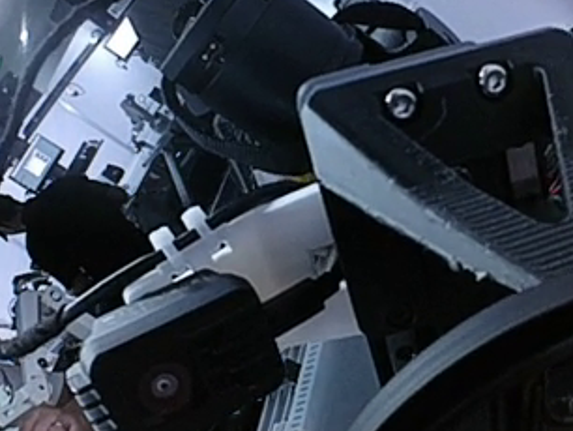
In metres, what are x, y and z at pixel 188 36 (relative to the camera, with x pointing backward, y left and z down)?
(-0.213, 0.035, -0.061)

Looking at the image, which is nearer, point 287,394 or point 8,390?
point 287,394

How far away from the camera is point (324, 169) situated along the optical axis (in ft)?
0.438

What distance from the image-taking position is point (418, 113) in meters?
0.128

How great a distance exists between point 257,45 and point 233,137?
0.041m

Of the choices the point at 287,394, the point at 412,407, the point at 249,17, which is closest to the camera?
the point at 412,407

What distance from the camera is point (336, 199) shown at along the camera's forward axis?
0.491 feet

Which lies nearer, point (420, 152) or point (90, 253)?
point (420, 152)

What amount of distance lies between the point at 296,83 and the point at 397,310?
0.095 m

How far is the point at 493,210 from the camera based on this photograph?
0.097 metres

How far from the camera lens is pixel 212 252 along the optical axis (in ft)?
0.579

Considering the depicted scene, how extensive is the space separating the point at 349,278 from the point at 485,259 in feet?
0.222

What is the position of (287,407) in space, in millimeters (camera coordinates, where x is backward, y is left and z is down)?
(-857, 2, 266)

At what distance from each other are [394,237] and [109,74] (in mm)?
3758

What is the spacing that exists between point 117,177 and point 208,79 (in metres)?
3.596

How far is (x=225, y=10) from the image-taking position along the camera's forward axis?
8.28 inches

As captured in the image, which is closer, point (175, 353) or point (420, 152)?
point (420, 152)

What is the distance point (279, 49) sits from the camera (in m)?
0.216

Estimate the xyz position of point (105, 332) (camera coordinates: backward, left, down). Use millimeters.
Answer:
(-152, 45, 30)

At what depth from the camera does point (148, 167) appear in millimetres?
3789

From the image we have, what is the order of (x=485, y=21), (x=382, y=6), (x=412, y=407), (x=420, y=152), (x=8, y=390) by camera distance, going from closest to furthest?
(x=412, y=407) → (x=420, y=152) → (x=382, y=6) → (x=485, y=21) → (x=8, y=390)

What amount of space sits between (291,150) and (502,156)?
0.111 m

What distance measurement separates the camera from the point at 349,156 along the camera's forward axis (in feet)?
0.396
